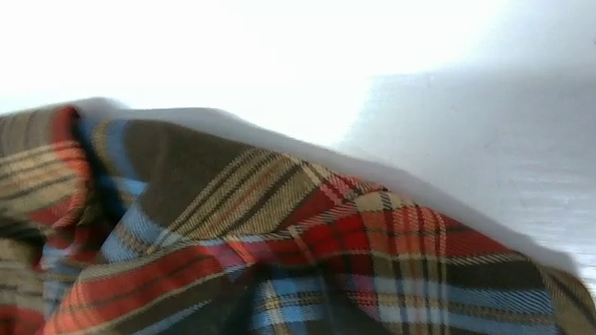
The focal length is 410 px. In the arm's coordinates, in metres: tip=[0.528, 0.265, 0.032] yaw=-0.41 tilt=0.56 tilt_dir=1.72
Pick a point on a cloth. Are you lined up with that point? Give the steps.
Cloth: pixel (60, 193)
Where the gripper would land: (288, 274)
Gap right in the picture ≈ -0.077 m
Gap up in the picture ≈ 0.030 m
Picture right, in the arm's axes = (cos(yaw), sin(yaw)) = (cos(-0.41), sin(-0.41)) = (0.917, -0.399)
Picture up, in the arm's axes = (-sin(yaw), cos(yaw)) = (0.399, 0.917)
Move = gap right × picture right + gap up × picture up = -0.077 × (0.917, -0.399) + 0.030 × (0.399, 0.917) = (-0.059, 0.058) m
Goal = tip + move = (0.528, 0.265) + (-0.059, 0.058) = (0.469, 0.323) m
Distance to move = √((-0.059)² + 0.058²) = 0.083 m
Lined up (within 0.02 m)? 0.083 ≥ 0.02, so no
